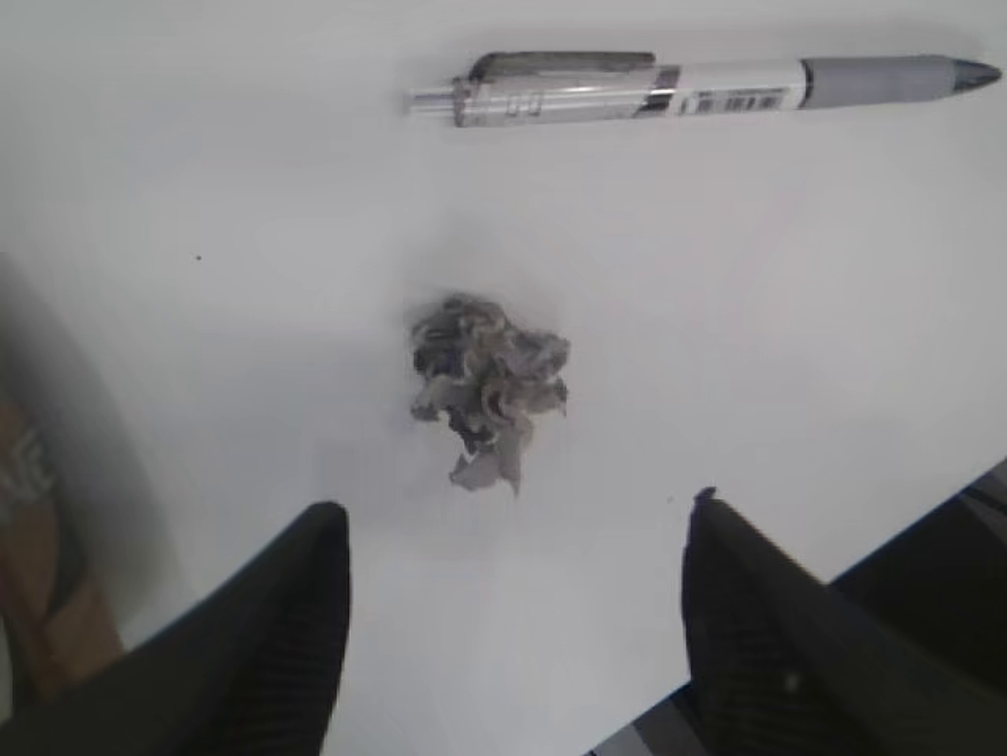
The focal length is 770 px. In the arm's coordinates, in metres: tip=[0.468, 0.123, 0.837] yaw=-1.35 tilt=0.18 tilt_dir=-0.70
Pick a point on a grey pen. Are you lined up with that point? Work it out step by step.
Grey pen: pixel (512, 87)
Where the gripper would land: (481, 437)
Gap right in the image ≈ 0.009 m
Gap up in the image ≈ 0.074 m
Image right, in the arm's axes = (cos(yaw), sin(yaw)) = (cos(-1.35), sin(-1.35)) = (0.219, -0.976)
Image up, in the arm's axes = (-sin(yaw), cos(yaw)) = (0.976, 0.219)
Move = gap right × image right + gap up × image up = 0.009 × (0.219, -0.976) + 0.074 × (0.976, 0.219) = (0.074, 0.007) m
Target = tip + move = (0.468, 0.123) + (0.074, 0.007) = (0.542, 0.130) m
Distance to move = √(0.074² + 0.007²) = 0.074 m
Lined up (within 0.02 m)? 0.074 ≥ 0.02, so no
